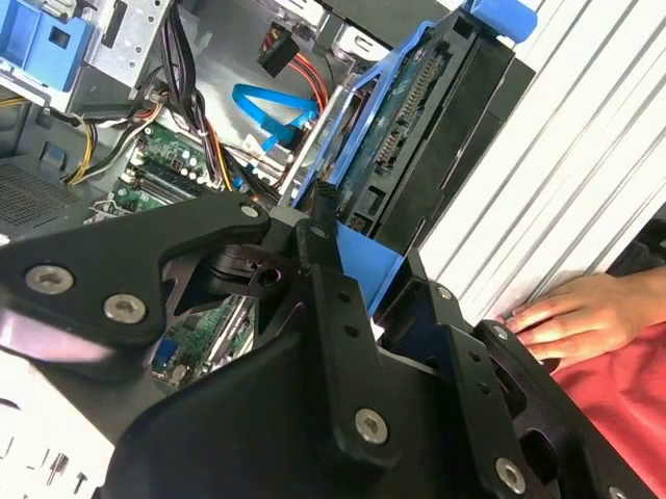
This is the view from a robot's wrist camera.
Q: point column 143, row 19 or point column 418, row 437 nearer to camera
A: point column 418, row 437
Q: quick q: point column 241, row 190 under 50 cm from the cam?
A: Yep.
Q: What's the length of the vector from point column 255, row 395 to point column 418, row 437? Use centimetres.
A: 3.2
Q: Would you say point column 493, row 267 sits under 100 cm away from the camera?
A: Yep.
